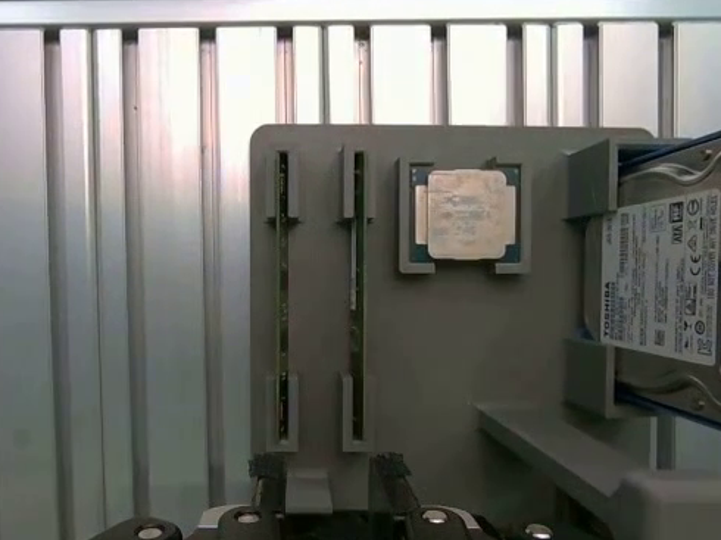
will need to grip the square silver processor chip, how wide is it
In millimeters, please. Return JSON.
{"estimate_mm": 43}
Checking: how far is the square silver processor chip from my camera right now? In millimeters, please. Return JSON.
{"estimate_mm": 279}
